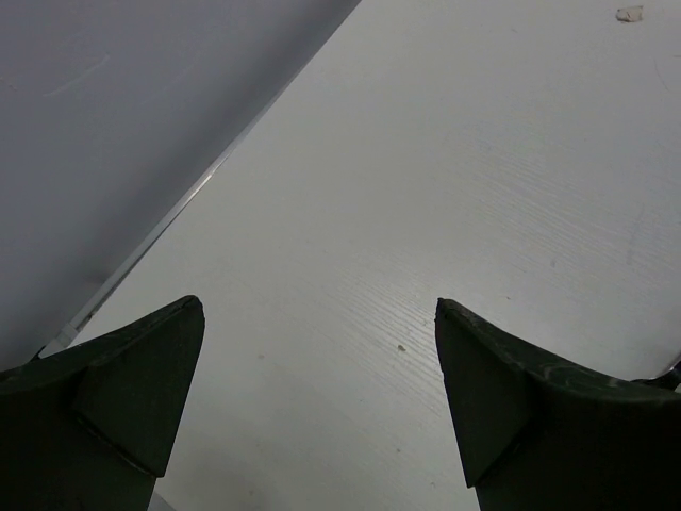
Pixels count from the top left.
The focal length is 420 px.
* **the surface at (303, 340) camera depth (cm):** 36
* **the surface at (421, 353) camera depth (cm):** 35
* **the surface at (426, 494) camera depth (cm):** 31
